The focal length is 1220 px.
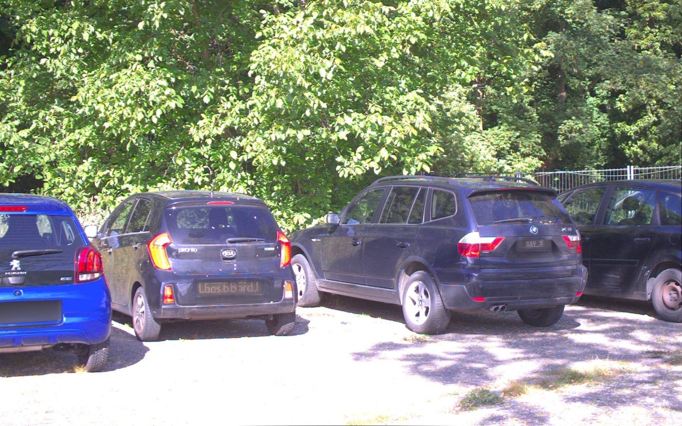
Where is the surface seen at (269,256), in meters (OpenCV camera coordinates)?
(-0.70, 0.48, 12.26)

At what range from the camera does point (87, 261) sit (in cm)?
984

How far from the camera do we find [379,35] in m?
19.0

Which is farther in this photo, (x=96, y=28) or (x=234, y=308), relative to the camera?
(x=96, y=28)

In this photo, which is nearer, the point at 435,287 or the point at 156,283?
the point at 156,283

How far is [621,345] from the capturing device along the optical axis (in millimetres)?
12294

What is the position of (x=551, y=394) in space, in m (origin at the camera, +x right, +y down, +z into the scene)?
(1.66, 1.44, 9.48)

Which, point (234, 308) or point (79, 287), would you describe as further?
point (234, 308)

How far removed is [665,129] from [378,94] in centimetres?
2131

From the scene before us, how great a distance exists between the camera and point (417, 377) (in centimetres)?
1022

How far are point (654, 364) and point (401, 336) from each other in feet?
9.20

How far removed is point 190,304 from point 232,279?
465 mm

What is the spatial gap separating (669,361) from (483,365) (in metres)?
1.81

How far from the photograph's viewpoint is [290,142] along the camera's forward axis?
19.8 meters

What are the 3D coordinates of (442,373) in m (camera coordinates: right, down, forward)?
(0.89, 1.40, 10.45)

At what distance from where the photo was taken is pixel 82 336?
966cm

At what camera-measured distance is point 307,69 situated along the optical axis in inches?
719

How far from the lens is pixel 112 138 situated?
70.4 feet

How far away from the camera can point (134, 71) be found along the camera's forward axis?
67.6 ft

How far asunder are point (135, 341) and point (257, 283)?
136 centimetres

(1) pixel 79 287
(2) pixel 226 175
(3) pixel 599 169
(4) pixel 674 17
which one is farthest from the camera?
(3) pixel 599 169

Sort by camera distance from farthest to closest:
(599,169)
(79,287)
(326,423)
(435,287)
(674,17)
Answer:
1. (599,169)
2. (674,17)
3. (435,287)
4. (79,287)
5. (326,423)

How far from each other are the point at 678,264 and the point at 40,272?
7.94 metres
